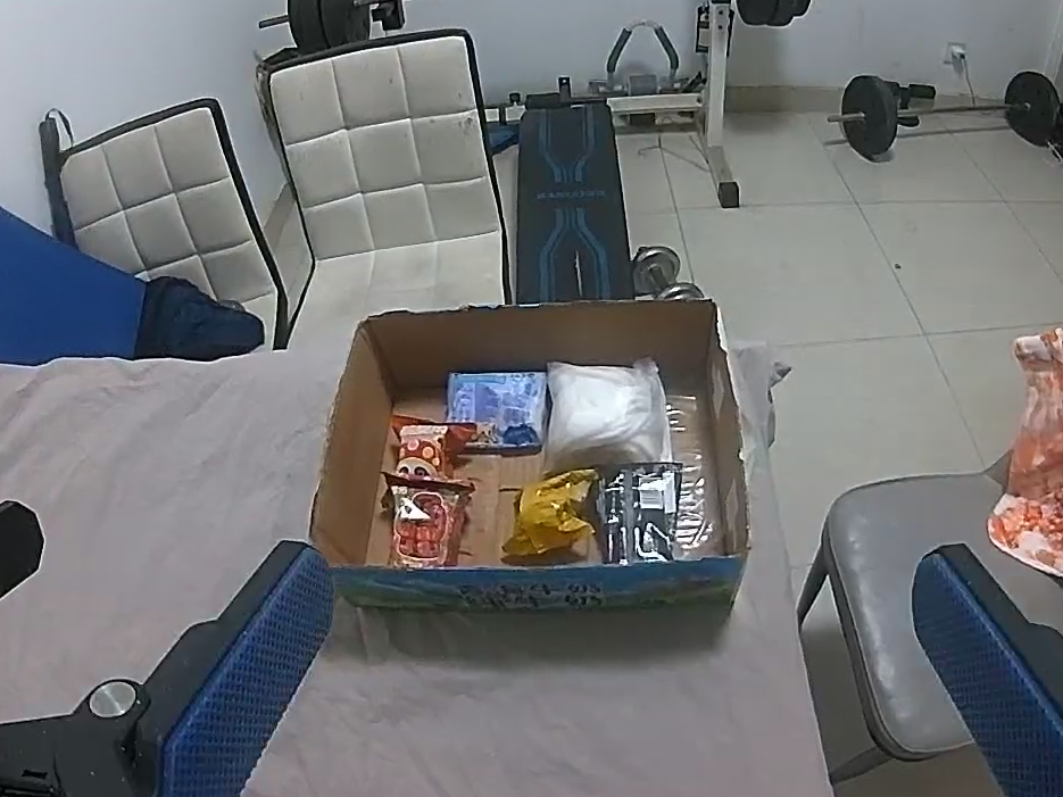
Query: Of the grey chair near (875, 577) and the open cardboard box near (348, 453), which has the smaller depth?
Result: The open cardboard box
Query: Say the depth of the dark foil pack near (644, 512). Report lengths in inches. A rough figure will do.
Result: 23 in
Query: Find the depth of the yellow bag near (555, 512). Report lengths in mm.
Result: 571 mm
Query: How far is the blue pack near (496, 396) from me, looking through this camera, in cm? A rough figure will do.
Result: 66 cm
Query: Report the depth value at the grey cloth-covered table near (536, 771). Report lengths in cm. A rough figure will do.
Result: 47 cm
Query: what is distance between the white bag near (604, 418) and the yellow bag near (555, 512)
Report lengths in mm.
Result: 96 mm
